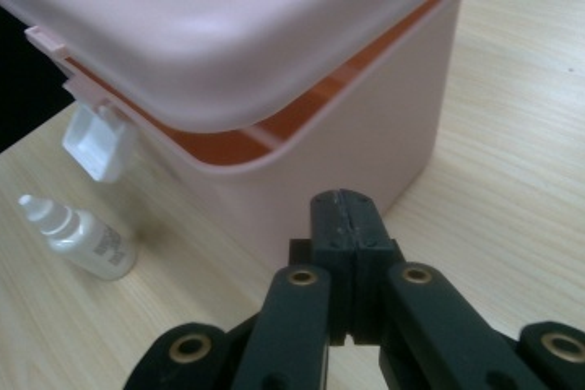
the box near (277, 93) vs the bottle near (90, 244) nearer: box
